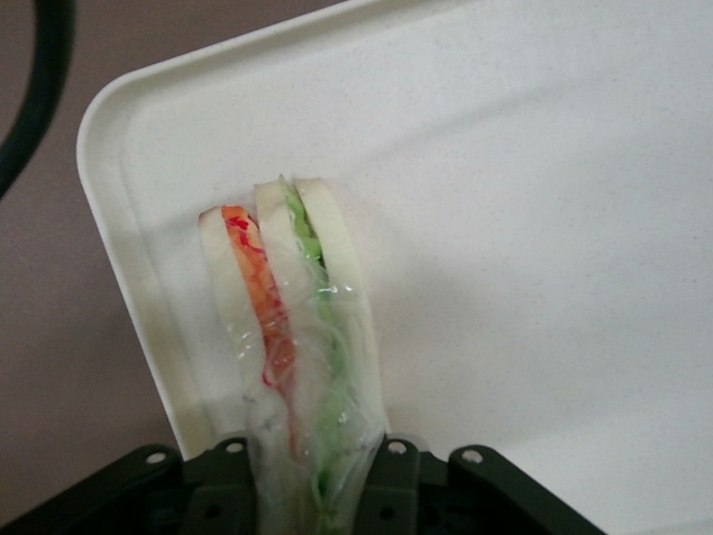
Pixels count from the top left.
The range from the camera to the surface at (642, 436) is 19 cm.
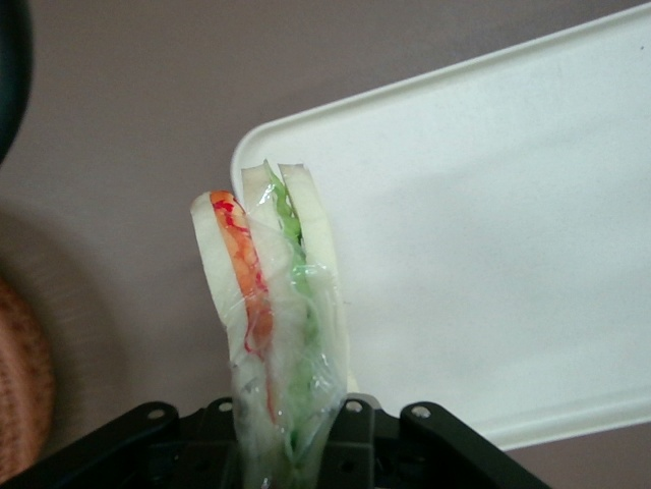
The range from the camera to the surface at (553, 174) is 27 cm.
